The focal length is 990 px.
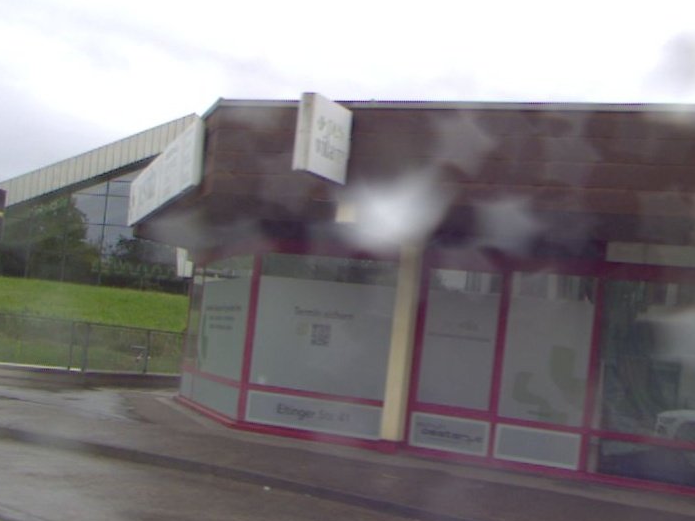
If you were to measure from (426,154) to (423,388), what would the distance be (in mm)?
3502

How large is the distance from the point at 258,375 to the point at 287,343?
25.8 inches

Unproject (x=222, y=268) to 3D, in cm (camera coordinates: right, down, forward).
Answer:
(-214, 16, 1735)

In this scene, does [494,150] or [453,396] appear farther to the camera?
[453,396]

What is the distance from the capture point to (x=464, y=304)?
512 inches

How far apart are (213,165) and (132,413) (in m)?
4.98

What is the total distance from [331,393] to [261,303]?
5.52 feet

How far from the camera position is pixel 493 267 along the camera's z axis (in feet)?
42.2

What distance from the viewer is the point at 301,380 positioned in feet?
45.6

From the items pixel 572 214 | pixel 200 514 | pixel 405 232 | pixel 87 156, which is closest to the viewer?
pixel 200 514

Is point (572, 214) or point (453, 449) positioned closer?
point (572, 214)

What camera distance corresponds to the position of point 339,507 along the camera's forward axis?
9098 millimetres

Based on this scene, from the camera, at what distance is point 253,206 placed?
13.0 m

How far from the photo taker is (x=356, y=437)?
44.1 ft

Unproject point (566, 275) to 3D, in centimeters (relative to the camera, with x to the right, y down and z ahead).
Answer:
(280, 18, 1245)

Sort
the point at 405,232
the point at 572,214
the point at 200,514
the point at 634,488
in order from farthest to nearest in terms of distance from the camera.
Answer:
1. the point at 405,232
2. the point at 634,488
3. the point at 572,214
4. the point at 200,514

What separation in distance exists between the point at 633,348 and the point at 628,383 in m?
0.43

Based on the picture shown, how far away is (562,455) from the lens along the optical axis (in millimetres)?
12171

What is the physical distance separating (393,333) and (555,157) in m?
3.74

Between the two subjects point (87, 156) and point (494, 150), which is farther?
point (87, 156)

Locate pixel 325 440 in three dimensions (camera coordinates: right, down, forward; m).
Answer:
(-0.30, 2.40, 13.57)

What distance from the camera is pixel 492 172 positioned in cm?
1066

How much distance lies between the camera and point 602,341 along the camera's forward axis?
12337 millimetres
